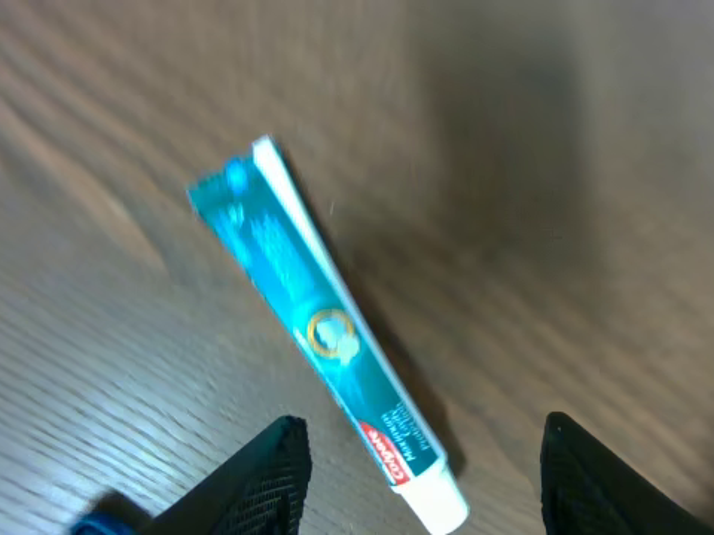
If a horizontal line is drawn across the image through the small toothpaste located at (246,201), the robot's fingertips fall below it.
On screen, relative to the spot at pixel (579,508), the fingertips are higher.
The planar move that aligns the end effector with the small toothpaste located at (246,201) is 5.6cm left and 2.1cm up.
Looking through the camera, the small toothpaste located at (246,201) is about 16.4cm away.
